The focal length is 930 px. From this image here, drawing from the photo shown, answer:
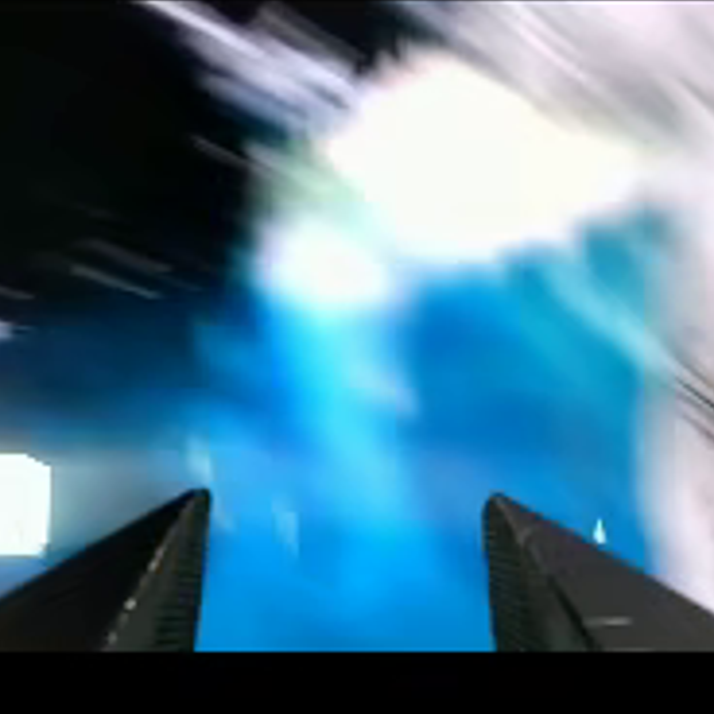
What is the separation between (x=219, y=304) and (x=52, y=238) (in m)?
0.070

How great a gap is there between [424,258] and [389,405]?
2.42 inches

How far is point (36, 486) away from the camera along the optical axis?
36.7 centimetres

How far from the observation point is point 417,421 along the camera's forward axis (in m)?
0.385

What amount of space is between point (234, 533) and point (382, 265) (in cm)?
12.4

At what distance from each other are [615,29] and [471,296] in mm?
122

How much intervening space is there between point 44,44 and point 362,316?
0.162m

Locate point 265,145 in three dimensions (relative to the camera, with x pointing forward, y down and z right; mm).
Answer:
(365, -83, -36)

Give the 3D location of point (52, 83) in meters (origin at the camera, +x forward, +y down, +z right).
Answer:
(0.351, -0.105, -0.117)

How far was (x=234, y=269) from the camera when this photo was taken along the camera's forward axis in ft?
1.208

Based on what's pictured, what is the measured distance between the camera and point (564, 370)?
39.0 centimetres

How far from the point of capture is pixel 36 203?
0.355 metres

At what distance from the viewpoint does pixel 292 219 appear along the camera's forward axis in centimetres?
36.9

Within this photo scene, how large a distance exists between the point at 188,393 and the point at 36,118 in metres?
0.122

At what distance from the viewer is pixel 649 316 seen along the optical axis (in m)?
0.393

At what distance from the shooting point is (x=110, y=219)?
0.360 metres

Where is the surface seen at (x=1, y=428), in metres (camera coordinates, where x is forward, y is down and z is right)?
(0.363, 0.029, -0.140)

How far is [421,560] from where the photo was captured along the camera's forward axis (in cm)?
39.1
